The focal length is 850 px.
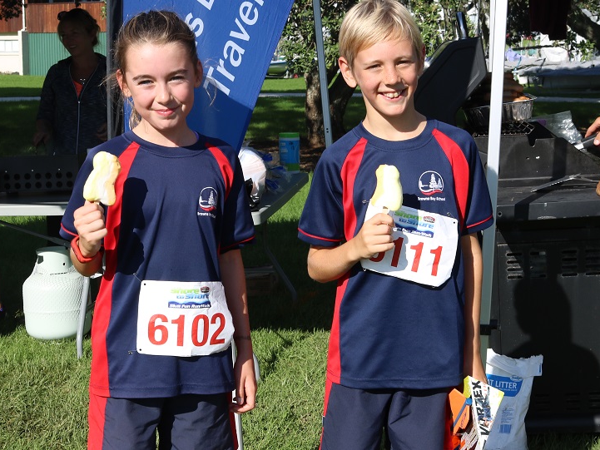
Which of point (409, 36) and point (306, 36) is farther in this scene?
point (306, 36)

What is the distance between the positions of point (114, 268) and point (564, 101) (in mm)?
21185

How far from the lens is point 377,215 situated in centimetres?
207

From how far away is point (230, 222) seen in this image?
7.50 feet

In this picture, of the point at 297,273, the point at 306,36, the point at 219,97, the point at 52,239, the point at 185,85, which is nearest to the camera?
the point at 185,85

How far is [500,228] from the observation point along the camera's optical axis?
11.7 ft

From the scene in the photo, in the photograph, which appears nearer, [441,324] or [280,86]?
[441,324]

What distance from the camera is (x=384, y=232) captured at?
206 cm

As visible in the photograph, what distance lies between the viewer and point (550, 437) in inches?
145

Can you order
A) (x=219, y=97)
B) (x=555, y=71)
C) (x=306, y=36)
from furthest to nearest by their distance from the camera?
1. (x=555, y=71)
2. (x=306, y=36)
3. (x=219, y=97)

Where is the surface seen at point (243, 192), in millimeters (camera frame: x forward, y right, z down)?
(2331, -156, -90)

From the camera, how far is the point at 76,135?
5.64 metres

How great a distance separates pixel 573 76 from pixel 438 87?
27.3 meters

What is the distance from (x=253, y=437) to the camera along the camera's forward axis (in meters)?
3.71

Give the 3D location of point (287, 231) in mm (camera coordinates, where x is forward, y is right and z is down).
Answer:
(7973, -119, 63)

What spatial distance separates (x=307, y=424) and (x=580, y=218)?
150cm

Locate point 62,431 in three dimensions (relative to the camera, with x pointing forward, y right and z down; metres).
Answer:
(3.78, -1.07, 0.94)

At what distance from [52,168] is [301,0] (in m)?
5.94

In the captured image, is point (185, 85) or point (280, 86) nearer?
point (185, 85)

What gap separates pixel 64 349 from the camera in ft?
15.9

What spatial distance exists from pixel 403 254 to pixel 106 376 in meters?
0.84

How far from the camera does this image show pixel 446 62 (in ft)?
11.4

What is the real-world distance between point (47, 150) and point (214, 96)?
2.84 meters
